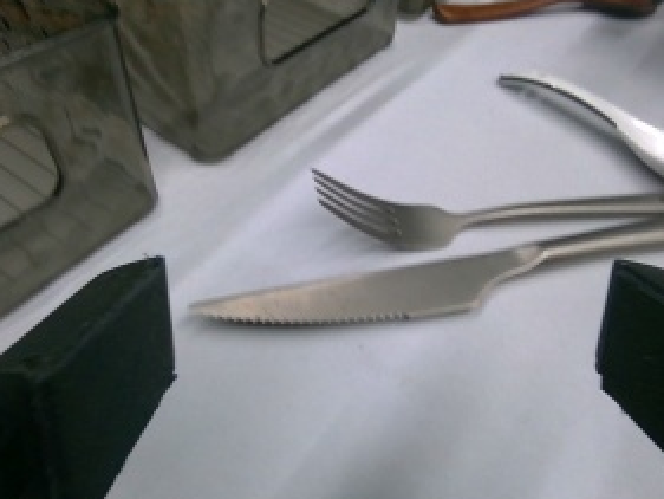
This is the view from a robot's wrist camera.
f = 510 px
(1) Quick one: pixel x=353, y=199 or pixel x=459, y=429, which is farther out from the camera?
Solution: pixel x=353, y=199
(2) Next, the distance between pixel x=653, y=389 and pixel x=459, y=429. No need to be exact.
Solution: roughly 3 inches
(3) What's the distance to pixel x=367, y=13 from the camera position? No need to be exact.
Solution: roughly 10 inches
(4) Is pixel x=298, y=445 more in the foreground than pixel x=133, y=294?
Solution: no
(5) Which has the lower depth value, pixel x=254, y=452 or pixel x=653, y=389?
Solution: pixel x=653, y=389
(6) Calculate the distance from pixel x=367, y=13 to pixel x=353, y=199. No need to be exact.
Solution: roughly 5 inches
